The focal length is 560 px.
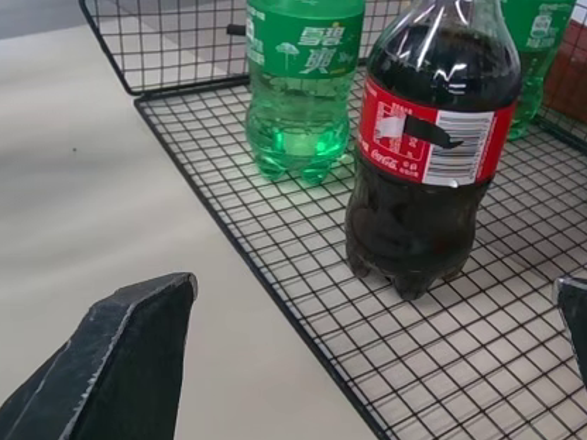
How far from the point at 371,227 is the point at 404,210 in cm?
2.2

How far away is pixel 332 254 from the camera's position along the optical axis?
30.1cm

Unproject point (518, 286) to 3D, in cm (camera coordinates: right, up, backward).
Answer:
(12.0, -3.6, -28.8)

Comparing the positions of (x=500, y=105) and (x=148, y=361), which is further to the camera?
(x=500, y=105)

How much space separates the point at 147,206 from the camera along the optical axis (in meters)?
0.326

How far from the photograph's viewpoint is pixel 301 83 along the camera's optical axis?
0.315 metres

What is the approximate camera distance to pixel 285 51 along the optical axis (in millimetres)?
304

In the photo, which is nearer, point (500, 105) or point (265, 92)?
point (500, 105)

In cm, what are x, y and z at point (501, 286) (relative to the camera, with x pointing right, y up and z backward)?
(11.0, -3.6, -28.7)

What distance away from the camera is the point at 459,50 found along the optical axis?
0.726 feet

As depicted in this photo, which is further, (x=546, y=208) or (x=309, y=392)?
(x=546, y=208)

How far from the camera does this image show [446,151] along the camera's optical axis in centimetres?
23.9

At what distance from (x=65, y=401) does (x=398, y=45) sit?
0.208 m

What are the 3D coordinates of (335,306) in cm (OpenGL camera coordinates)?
(2.0, -4.3, -27.1)

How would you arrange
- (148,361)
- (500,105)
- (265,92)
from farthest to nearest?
(265,92), (500,105), (148,361)

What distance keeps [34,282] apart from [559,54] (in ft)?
1.285

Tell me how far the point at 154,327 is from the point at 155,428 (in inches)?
0.55

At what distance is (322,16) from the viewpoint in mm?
294

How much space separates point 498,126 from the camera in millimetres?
239

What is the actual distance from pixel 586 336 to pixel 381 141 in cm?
16.8

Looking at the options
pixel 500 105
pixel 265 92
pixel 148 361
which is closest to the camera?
pixel 148 361

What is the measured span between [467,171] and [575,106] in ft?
0.763

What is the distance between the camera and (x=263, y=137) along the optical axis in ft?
1.123
